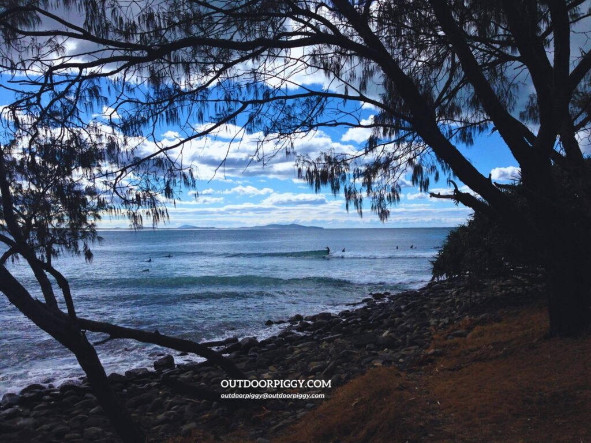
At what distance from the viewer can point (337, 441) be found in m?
3.33

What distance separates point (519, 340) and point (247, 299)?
12887 millimetres

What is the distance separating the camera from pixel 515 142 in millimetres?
4441

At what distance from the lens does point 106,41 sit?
12.2 ft

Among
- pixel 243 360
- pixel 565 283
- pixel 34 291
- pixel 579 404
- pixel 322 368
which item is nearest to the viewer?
pixel 579 404

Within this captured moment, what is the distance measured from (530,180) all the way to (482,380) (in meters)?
2.25

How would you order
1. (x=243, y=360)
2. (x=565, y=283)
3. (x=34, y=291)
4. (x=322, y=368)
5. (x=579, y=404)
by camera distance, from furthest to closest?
(x=34, y=291) → (x=243, y=360) → (x=322, y=368) → (x=565, y=283) → (x=579, y=404)

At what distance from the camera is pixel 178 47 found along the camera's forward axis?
12.6 ft

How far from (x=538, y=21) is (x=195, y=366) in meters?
7.58

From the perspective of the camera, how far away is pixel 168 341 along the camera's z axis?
14.4 ft

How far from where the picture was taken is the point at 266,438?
3.95m

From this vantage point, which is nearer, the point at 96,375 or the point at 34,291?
the point at 96,375

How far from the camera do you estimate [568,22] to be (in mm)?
3961

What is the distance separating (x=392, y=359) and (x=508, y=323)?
1.92 metres

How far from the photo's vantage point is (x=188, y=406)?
5449 mm

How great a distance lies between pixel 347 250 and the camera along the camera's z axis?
54.3 meters

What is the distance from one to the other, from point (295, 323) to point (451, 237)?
4.86 m

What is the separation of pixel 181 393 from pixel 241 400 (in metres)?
0.71

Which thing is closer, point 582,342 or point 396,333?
point 582,342

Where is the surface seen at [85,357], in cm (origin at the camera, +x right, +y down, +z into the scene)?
(-190, 123, 370)

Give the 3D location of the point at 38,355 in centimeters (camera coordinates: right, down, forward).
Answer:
(-593, 309, 945)

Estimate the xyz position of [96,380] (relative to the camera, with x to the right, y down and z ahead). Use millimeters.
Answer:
(-1813, 1446, 3719)

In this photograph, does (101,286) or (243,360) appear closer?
(243,360)
